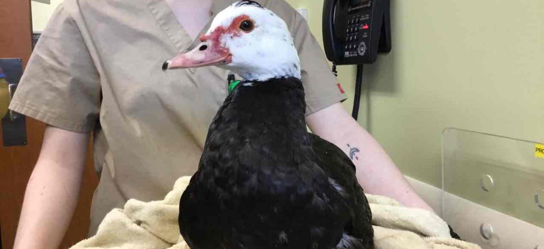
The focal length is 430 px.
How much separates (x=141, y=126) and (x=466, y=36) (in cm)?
52

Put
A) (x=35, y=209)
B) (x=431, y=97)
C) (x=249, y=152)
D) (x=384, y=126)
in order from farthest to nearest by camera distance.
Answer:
(x=384, y=126) → (x=431, y=97) → (x=35, y=209) → (x=249, y=152)

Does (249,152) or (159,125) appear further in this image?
(159,125)

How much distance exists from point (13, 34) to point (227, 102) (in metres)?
1.31

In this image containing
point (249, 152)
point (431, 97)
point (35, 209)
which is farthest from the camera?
point (431, 97)

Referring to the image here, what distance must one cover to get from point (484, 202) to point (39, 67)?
71 centimetres

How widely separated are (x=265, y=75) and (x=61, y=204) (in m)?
0.39

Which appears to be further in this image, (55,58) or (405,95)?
(405,95)

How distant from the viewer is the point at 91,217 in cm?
71

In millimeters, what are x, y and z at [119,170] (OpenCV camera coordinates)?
(-237, 71, 669)

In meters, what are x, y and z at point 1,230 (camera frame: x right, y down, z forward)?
(-0.97, 0.38, 1.55)

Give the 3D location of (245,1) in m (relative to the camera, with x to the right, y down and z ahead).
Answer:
(-0.03, -0.13, 0.46)

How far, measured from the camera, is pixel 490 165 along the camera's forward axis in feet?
2.19

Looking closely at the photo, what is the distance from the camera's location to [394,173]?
664 millimetres

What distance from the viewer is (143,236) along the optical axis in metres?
0.56

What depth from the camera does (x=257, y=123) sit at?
0.42 metres

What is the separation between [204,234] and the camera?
16.5 inches

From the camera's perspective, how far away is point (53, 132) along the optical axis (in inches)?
25.7

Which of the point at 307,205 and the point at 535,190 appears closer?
the point at 307,205

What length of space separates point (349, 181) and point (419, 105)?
343 millimetres

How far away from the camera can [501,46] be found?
620 mm

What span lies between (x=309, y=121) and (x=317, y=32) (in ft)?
1.49

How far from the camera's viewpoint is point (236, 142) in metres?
0.41
